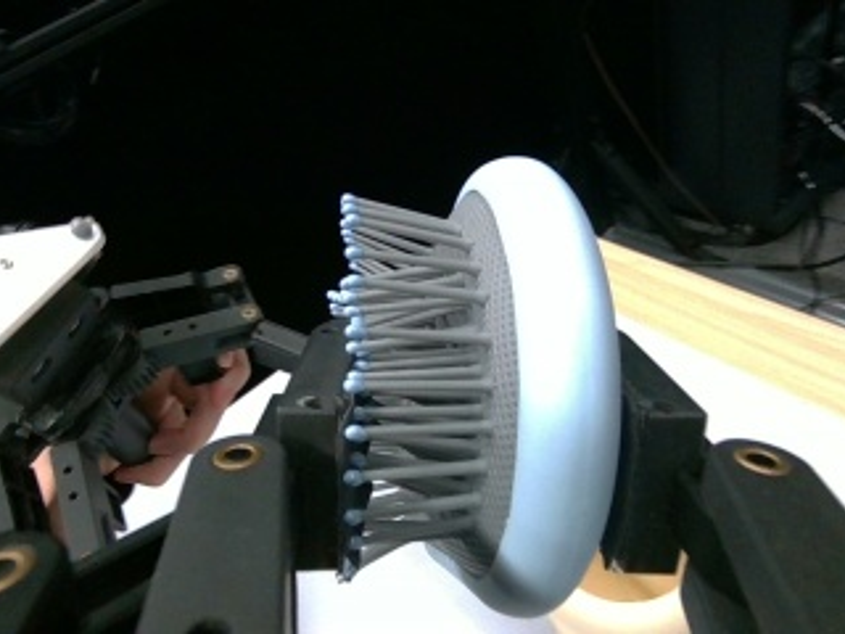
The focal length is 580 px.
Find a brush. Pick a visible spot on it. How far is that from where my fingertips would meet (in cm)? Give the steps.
Where the fingertips would meet: at (451, 350), depth ≈ 11.2 cm
Brush: at (471, 297), depth ≈ 8.6 cm
Forward = object depth - fingertip depth = 8.6 - 11.2 = -2.6 cm
Right of the fingertips ≈ 0.1 cm
Down from the fingertips ≈ -0.9 cm
Distance = √(forward² + right² + down²) = √((-2.6)² + 0.1² + (-0.9)²) = 2.8 cm
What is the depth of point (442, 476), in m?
0.081
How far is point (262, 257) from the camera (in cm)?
120.3
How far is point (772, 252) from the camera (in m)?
1.413
